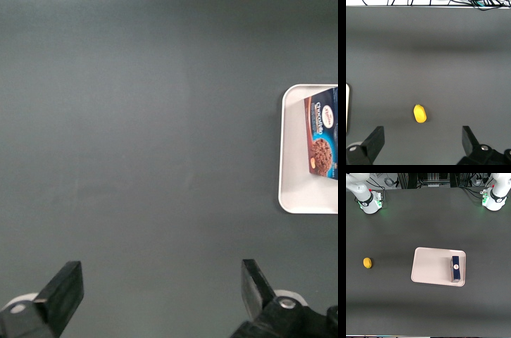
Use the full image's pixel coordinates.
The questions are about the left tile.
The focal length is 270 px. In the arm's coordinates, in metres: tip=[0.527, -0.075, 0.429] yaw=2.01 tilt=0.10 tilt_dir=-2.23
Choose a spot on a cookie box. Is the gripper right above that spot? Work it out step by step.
Cookie box: pixel (334, 132)
Where the gripper would land: (181, 180)
Error right in the image ≈ 0.260 m
Error up in the image ≈ 0.093 m
Image right, in the arm's axes = (cos(yaw), sin(yaw)) = (cos(2.01), sin(2.01)) = (-0.425, 0.905)
Image up, in the arm's axes = (-sin(yaw), cos(yaw)) = (-0.905, -0.425)
Move = error right × image right + error up × image up = 0.260 × (-0.425, 0.905) + 0.093 × (-0.905, -0.425) = (-0.195, 0.196) m
Goal = tip + move = (0.527, -0.075) + (-0.195, 0.196) = (0.332, 0.121) m
Distance to move = √((-0.195)² + 0.196²) = 0.276 m
Lined up (within 0.02 m)? 0.276 ≥ 0.02, so no
